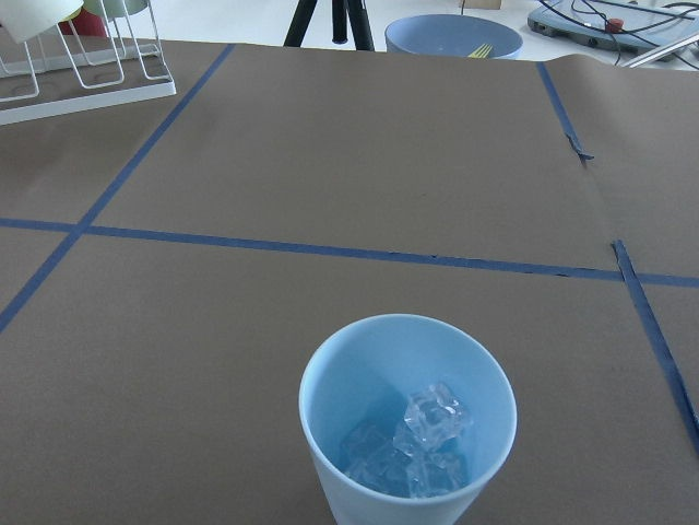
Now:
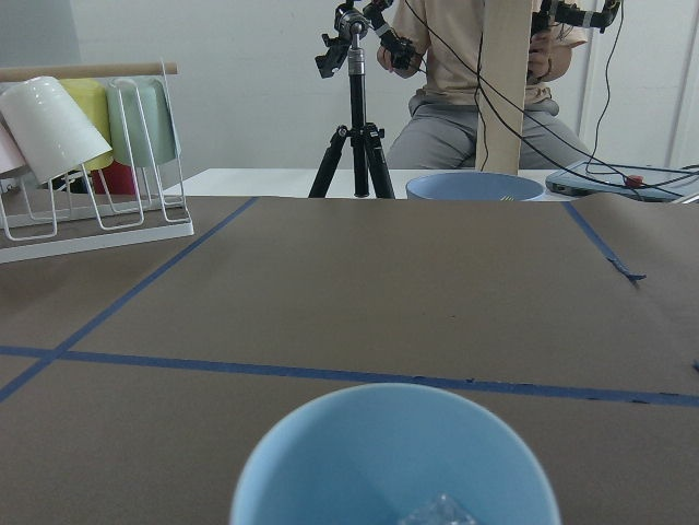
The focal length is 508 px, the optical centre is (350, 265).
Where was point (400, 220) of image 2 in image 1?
[379, 81]
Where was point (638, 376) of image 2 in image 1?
[566, 254]
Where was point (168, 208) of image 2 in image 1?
[144, 59]
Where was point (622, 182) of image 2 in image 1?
[602, 25]
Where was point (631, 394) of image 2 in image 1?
[558, 269]
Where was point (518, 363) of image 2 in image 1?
[474, 241]
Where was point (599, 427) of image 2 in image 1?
[528, 296]
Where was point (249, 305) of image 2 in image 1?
[244, 180]
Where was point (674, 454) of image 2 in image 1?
[578, 318]
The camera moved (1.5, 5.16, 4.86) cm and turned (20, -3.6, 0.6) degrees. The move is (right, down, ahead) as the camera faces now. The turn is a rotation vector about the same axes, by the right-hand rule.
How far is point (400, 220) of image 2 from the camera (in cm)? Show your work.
Same point in image 1: (379, 81)
Lens distortion: small
Without the rotation = (379, 81) rotated by (-20, 3.6, -0.6) degrees = (408, 265)
Parallax in y = 265 - 220 = 45 px
Pixels from centre = 265 - 265 = 0 px
Depth = (focal length * move down - pixels from centre * move ahead) / parallax = (508 * 5.16 - 0 * 4.86) / 45 = (2621.28 - 0) / 45 = 2621.28 / 45 = 58.3 cm
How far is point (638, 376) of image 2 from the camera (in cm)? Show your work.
Same point in image 1: (566, 254)
Lens distortion: small
Without the rotation = (566, 254) rotated by (-20, 3.6, -0.6) degrees = (619, 437)
Parallax in y = 437 - 376 = 61 px
Pixels from centre = 437 - 265 = 172 px
Depth = (focal length * move down - pixels from centre * move ahead) / parallax = (508 * 5.16 - 172 * 4.86) / 61 = (2621.28 - 835.92) / 61 = 1785.36 / 61 = 29.3 cm
